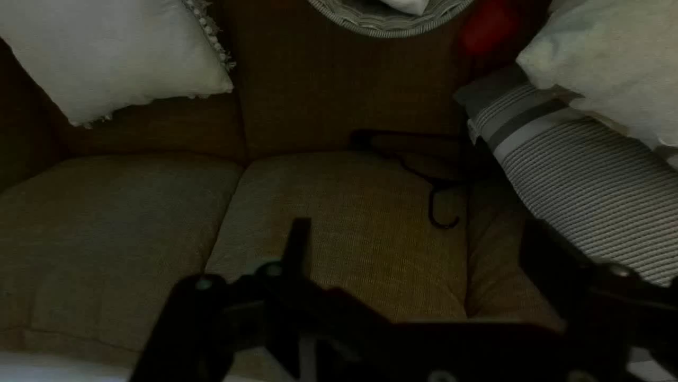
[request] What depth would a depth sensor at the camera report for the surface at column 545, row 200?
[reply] 593mm.
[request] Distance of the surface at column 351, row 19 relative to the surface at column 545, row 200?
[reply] 439mm.
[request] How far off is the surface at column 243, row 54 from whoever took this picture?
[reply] 846mm.
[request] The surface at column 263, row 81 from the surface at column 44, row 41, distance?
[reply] 410mm.
